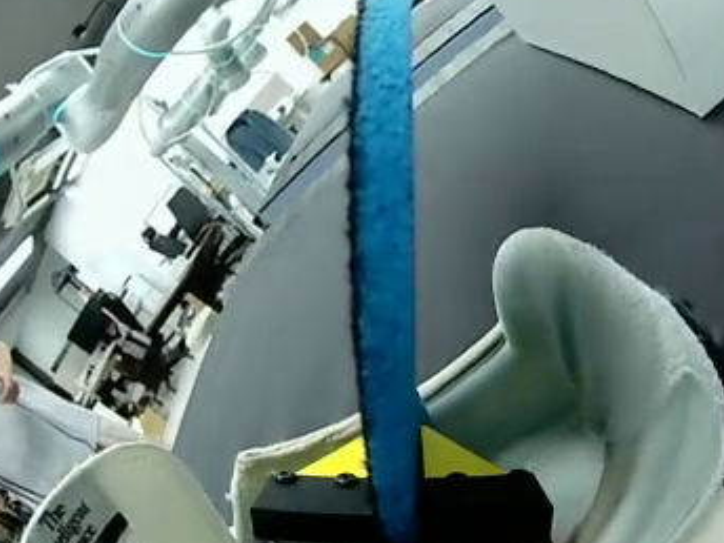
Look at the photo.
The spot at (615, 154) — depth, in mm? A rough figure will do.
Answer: 248mm
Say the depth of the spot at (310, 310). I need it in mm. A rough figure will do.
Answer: 469mm
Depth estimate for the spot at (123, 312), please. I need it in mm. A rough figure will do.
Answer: 3891mm
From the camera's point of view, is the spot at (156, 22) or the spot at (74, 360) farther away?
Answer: the spot at (74, 360)
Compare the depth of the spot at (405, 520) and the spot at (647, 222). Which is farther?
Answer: the spot at (647, 222)
